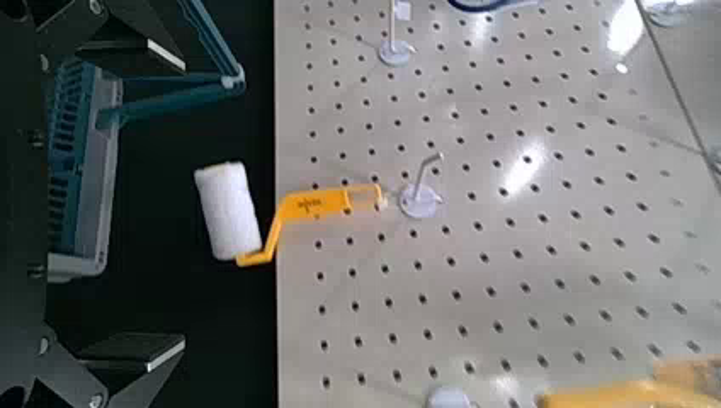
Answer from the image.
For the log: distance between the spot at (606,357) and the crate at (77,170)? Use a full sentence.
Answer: The Euclidean distance from the spot at (606,357) to the crate at (77,170) measures 0.440 meters.
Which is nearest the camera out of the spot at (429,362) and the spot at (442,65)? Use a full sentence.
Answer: Looking at the spot at (429,362) and the spot at (442,65), the camera sits closer to the spot at (429,362).
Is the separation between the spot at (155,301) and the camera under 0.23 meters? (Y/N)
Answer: N
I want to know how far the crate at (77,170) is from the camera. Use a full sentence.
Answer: The crate at (77,170) has a depth from the camera of 0.285 meters.
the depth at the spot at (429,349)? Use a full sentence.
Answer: The camera depth at the spot at (429,349) is 0.300 meters.
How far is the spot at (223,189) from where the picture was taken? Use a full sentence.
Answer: Along the camera's viewing axis, the spot at (223,189) is 0.312 meters out.
